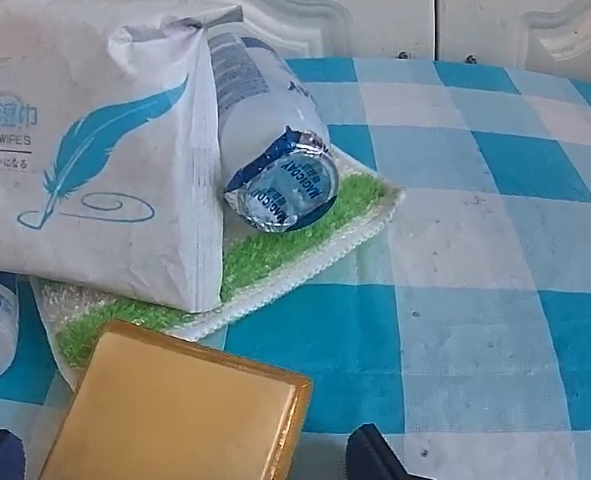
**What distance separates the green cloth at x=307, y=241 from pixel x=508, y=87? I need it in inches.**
~8.9 inches

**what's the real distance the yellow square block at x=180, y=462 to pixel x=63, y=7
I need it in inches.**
~5.0 inches

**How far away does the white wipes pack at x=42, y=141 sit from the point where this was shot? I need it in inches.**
~4.6 inches

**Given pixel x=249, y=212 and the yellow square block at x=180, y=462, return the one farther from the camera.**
pixel x=249, y=212

